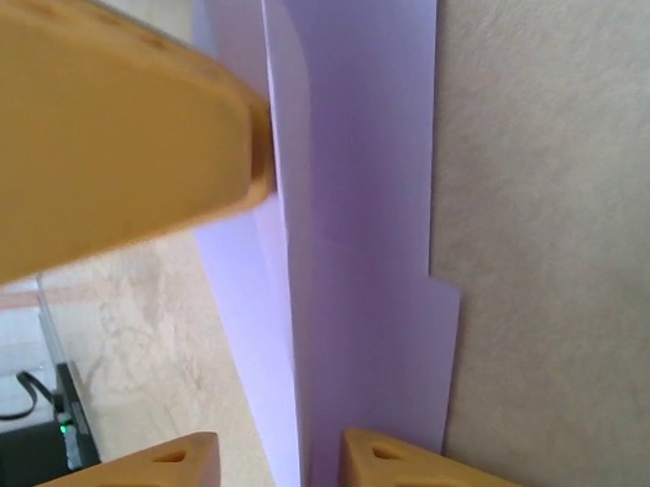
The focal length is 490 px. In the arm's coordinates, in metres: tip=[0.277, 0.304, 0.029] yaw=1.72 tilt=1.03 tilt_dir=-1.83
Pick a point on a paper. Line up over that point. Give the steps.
Paper: at (339, 323)
Where the gripper would land: (348, 431)
Gap right in the image: about -0.004 m
Gap up in the image: about 0.023 m
Image right, in the arm's axes = (cos(yaw), sin(yaw)) = (cos(1.72), sin(1.72)) = (-0.149, 0.989)
Image up, in the arm's axes = (-sin(yaw), cos(yaw)) = (-0.989, -0.149)
Move = gap right * image right + gap up * image up = -0.004 * (-0.149, 0.989) + 0.023 * (-0.989, -0.149) = (-0.022, -0.007) m
New position = tip + move = (0.277, 0.304) + (-0.022, -0.007) = (0.255, 0.297) m
Distance to move = sqrt((-0.022)^2 + (-0.007)^2) = 0.023 m
Lined up already (within 0.02 m)? 0.023 >= 0.02, so no
